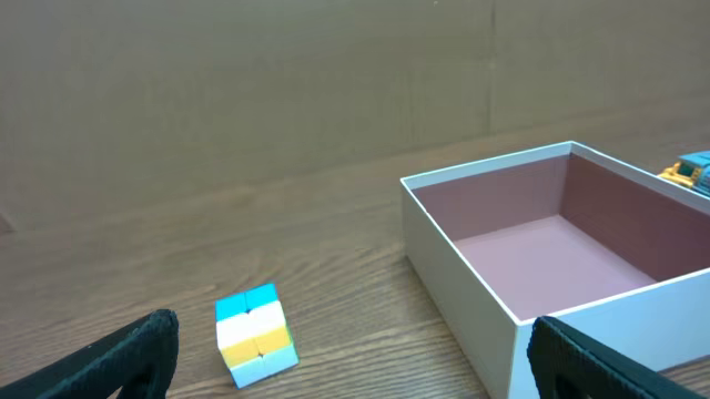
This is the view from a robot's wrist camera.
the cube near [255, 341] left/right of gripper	Left.
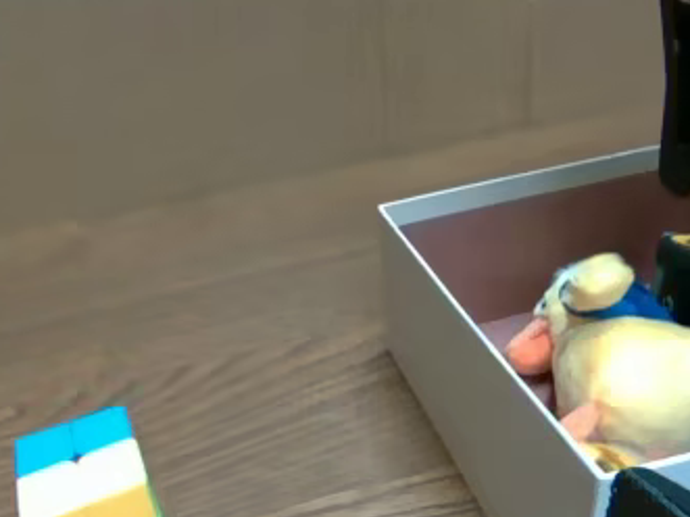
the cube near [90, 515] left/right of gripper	Left.
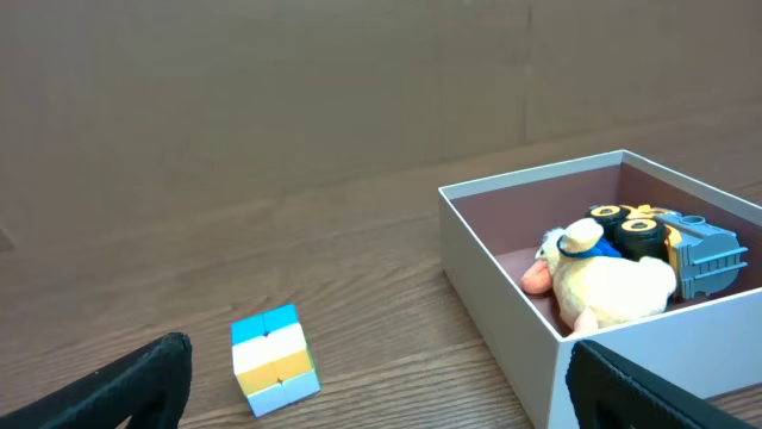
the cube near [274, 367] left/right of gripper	Left.
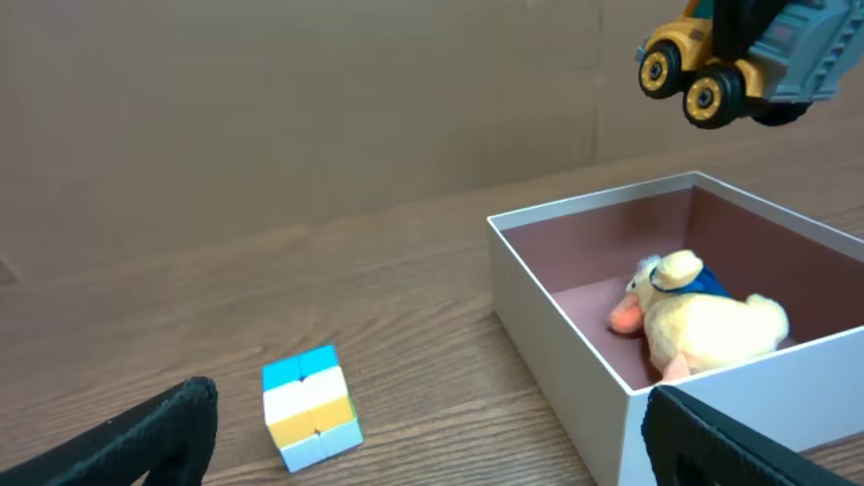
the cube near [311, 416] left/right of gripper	Left.
